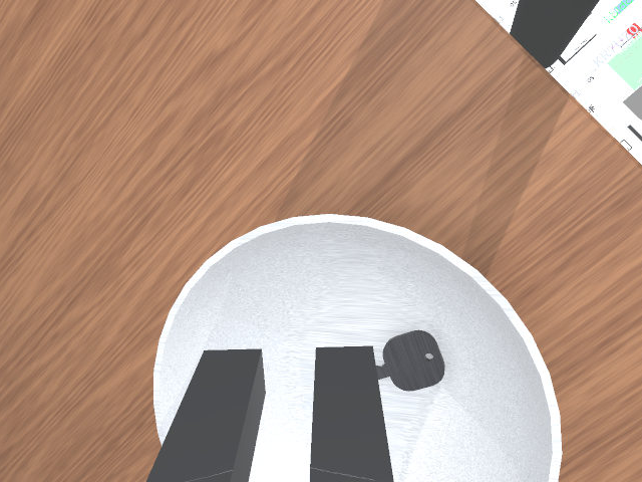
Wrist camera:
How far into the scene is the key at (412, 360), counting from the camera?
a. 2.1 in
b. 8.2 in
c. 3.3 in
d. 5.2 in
b
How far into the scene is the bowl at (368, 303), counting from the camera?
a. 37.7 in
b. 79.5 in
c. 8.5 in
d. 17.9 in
c
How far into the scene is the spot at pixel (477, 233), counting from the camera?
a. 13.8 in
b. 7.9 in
b
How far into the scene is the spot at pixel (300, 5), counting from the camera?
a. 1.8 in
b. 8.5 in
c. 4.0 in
b
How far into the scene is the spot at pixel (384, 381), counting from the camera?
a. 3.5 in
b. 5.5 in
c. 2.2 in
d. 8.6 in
d
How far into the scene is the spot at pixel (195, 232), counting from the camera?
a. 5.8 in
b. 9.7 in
b
